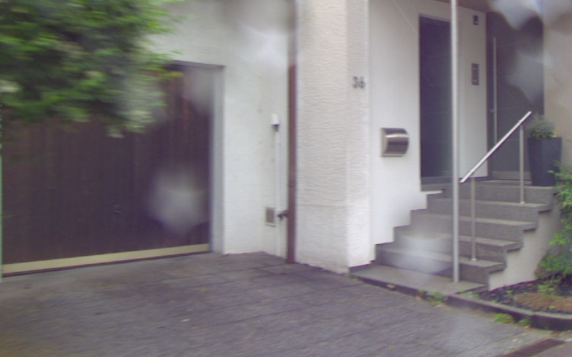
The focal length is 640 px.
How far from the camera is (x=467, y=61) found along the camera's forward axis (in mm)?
8504

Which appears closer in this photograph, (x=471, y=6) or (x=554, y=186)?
(x=554, y=186)

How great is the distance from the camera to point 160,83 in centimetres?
794

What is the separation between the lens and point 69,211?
24.0ft

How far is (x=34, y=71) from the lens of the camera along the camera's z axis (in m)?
2.87

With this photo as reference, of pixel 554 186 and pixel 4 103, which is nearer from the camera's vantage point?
pixel 4 103

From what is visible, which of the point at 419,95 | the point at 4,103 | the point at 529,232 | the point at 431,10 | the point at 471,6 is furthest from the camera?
the point at 419,95

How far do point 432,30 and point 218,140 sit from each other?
3029 millimetres

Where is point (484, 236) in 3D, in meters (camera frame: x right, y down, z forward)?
(2.17, 0.61, 6.91)

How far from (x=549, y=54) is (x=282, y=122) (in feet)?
11.3

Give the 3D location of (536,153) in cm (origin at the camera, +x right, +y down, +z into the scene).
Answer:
(296, -28, 739)

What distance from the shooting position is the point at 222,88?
8.23m

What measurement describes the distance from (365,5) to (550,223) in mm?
3170

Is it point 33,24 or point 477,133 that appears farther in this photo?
point 477,133

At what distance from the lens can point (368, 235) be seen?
7.26m

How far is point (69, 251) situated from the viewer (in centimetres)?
732

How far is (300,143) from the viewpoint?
7774 mm

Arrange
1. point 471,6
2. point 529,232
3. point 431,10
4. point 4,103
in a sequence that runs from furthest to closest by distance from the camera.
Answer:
point 471,6
point 431,10
point 529,232
point 4,103

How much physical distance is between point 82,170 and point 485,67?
5397 millimetres

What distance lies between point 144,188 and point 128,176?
249mm

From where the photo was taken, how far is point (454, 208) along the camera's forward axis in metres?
7.79

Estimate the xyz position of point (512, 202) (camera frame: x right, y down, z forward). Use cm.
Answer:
(256, 26, 710)

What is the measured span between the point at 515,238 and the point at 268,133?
3330 millimetres
